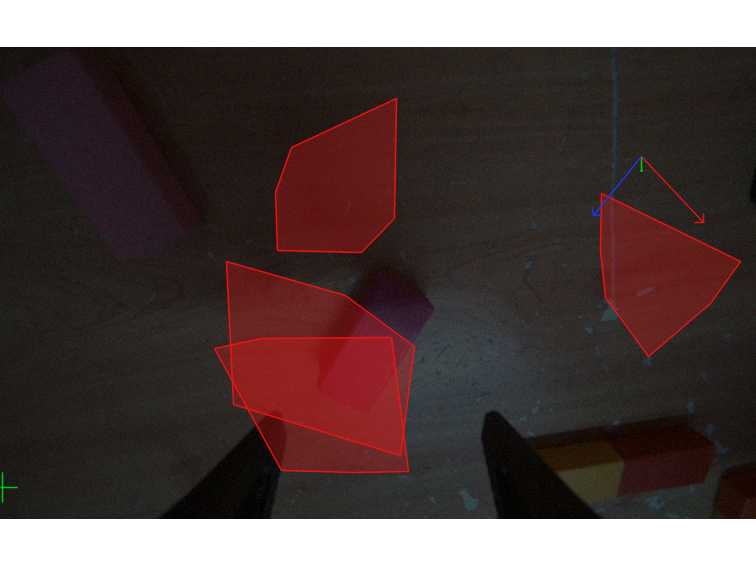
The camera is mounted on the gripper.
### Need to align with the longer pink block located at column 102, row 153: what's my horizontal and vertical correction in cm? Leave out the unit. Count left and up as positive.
(+9.9, +8.2)

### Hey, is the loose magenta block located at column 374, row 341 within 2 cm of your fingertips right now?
No

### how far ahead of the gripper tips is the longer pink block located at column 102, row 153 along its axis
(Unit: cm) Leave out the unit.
4.0

